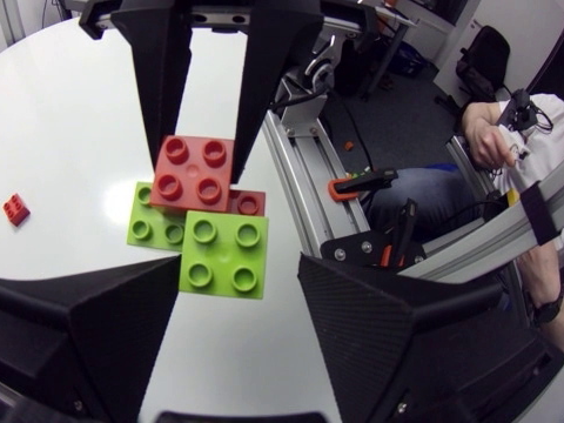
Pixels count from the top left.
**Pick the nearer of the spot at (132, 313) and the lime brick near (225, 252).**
the spot at (132, 313)

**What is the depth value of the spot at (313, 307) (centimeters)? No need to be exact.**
10 cm

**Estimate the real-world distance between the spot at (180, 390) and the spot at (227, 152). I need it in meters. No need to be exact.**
0.25 m

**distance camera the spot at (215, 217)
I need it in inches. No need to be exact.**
4 in

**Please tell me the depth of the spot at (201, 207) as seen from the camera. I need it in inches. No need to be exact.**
4 in

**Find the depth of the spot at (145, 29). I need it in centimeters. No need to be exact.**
8 cm

